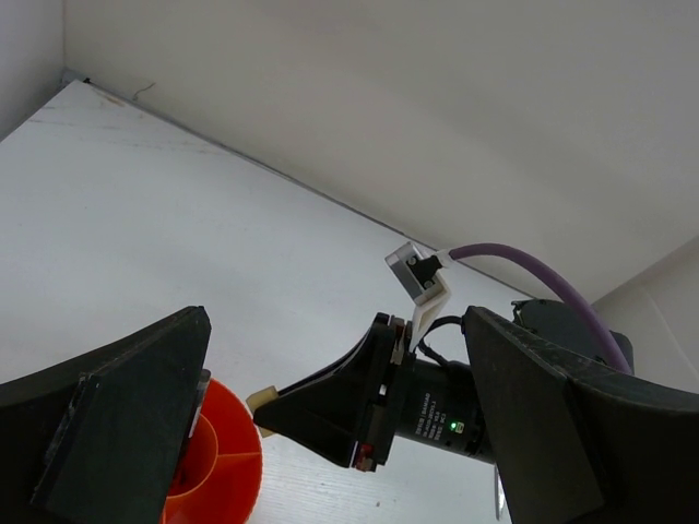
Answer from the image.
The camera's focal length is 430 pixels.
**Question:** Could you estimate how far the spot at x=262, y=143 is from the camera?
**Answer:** The camera is 728 mm from the spot at x=262, y=143.

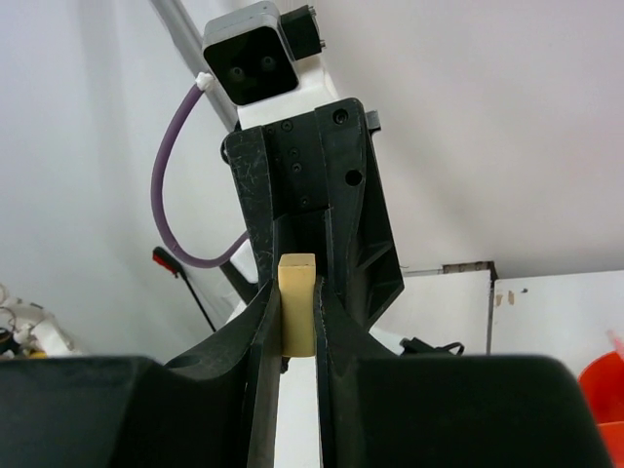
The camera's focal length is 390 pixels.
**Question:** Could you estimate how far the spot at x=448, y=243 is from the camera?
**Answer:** The camera is 701 mm from the spot at x=448, y=243.

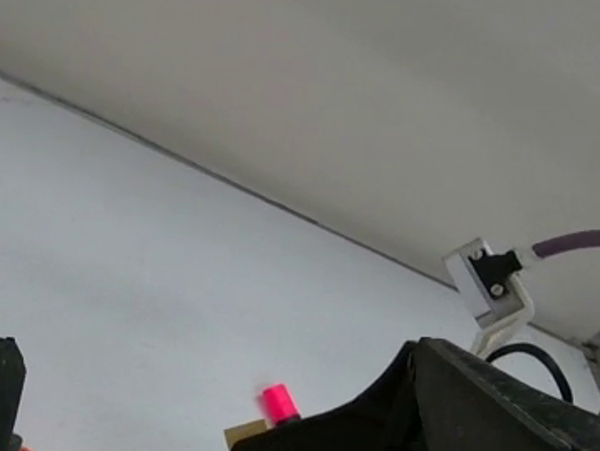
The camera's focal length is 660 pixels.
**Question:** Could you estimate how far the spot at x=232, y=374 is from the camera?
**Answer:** The camera is 593 mm from the spot at x=232, y=374.

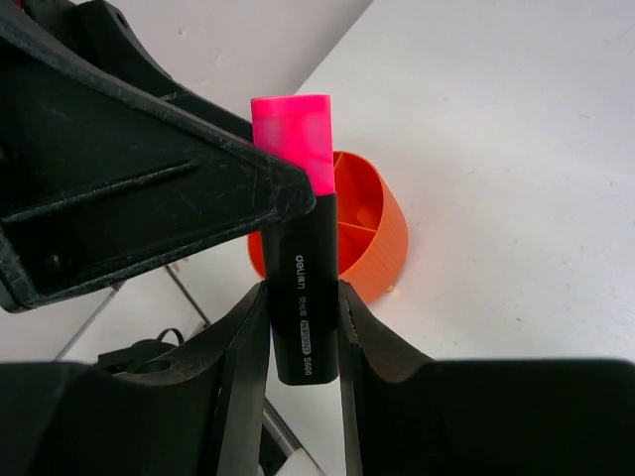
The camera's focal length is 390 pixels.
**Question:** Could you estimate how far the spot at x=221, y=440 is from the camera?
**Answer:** The camera is 67 mm from the spot at x=221, y=440.

